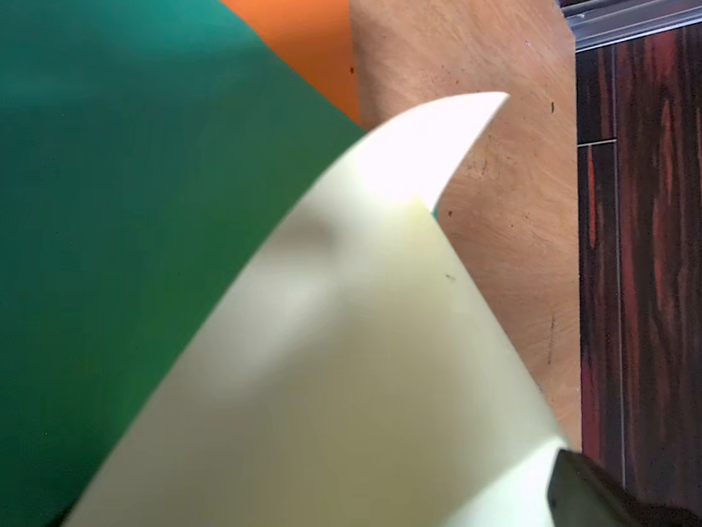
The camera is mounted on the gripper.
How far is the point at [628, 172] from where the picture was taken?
51.0 cm
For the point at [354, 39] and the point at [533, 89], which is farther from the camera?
the point at [533, 89]
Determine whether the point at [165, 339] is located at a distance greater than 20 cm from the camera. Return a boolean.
false
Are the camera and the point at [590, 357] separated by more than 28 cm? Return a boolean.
true
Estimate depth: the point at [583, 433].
54.3 cm
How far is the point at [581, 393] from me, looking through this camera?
54.5 cm
